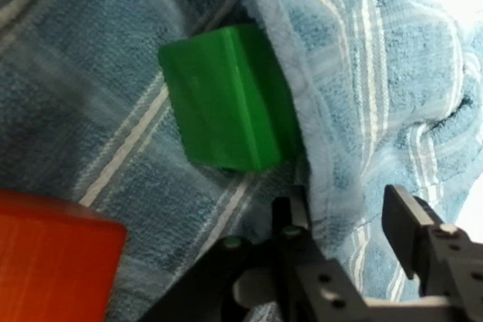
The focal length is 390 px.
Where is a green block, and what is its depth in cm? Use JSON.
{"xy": [216, 99], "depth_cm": 14.0}
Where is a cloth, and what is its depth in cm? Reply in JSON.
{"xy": [335, 111], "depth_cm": 14.5}
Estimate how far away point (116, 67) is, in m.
0.149
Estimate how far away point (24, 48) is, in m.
0.130
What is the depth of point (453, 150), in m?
0.232
